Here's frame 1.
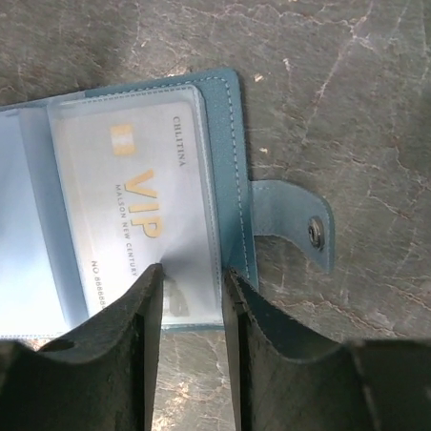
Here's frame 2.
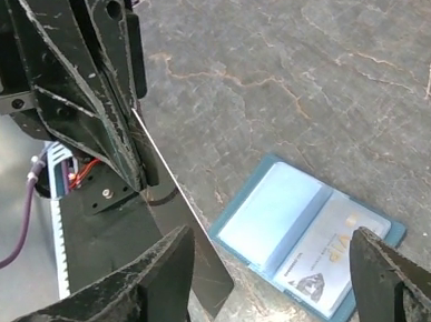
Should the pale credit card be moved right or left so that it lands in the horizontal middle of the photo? left
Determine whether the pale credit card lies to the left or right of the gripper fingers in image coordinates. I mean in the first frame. left
